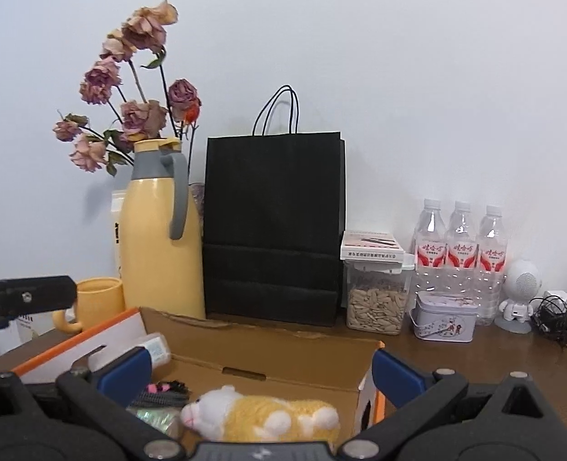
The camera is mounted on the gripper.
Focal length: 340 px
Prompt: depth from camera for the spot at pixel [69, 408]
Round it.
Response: about 7 centimeters

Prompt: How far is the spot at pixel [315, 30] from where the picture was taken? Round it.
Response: about 62 centimeters

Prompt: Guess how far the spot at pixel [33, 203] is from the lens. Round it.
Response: about 91 centimeters

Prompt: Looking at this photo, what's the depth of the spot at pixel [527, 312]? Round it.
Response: about 53 centimeters

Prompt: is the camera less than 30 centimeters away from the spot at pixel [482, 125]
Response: no

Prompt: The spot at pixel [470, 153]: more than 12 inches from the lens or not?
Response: yes

